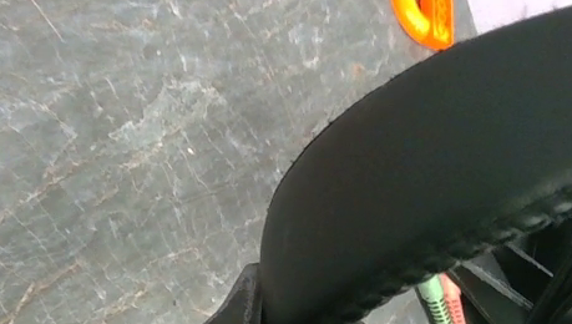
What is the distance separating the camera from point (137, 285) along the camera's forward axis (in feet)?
1.137

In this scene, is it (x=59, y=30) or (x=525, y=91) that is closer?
(x=525, y=91)

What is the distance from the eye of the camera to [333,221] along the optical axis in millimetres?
82

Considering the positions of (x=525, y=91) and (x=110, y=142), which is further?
(x=110, y=142)

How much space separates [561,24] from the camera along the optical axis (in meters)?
0.074

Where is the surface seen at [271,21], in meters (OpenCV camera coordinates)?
(-0.013, -0.120, 0.477)

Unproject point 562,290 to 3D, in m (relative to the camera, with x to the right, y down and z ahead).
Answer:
(0.107, 0.050, 0.202)

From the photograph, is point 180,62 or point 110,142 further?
point 180,62

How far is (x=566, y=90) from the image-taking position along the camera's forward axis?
0.069 m

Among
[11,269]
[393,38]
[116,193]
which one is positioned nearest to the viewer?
[11,269]

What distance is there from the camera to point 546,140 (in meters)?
0.067

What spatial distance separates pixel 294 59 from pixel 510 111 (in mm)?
424

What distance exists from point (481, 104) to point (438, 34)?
0.570 metres

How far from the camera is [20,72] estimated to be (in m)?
0.334

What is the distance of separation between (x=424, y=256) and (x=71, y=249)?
0.982 ft

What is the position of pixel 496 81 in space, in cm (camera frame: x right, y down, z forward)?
(2.9, -1.1, 7.4)

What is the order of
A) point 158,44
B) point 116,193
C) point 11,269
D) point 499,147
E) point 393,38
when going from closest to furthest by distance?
1. point 499,147
2. point 11,269
3. point 116,193
4. point 158,44
5. point 393,38

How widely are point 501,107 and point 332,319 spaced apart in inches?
1.52

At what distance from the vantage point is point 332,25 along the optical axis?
52.7 cm

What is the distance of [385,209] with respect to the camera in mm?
75

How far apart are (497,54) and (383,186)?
24 millimetres

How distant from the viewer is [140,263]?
35.2cm
